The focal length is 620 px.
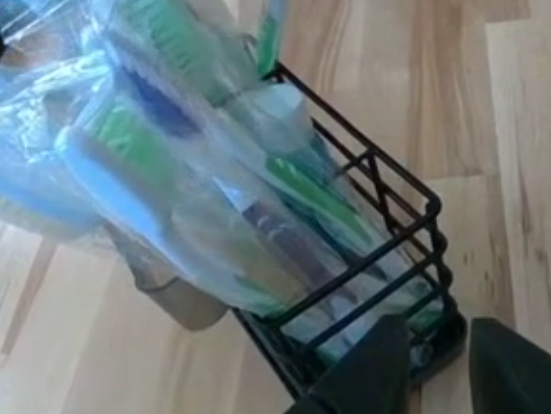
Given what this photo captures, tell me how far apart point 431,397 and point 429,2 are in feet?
1.06

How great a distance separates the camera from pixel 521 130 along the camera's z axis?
0.35 meters

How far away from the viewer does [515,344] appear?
0.09 m

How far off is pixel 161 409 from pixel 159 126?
210mm

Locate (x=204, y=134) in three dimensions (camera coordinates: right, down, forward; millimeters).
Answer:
(-16, -17, 158)

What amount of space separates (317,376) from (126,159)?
0.435ft

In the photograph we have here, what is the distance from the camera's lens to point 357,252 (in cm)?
21.7

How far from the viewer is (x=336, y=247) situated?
0.21m

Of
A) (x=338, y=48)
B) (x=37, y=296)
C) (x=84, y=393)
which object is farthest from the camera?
(x=338, y=48)

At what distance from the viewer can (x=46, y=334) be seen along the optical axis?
14.46 inches

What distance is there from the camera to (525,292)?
0.933ft

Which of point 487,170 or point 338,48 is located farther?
point 338,48

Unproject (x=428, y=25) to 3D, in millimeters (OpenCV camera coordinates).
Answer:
(114, -134, 453)

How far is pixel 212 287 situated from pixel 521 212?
20.7cm

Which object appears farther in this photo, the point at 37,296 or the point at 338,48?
the point at 338,48

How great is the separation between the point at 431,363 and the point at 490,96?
0.20 meters

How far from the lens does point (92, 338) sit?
355 millimetres

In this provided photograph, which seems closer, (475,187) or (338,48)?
(475,187)

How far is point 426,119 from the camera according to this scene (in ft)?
1.27

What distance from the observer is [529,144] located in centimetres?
34.6

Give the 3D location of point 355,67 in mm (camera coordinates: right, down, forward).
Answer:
(59, -99, 445)

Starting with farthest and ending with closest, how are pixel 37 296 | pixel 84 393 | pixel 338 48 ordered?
pixel 338 48 → pixel 37 296 → pixel 84 393
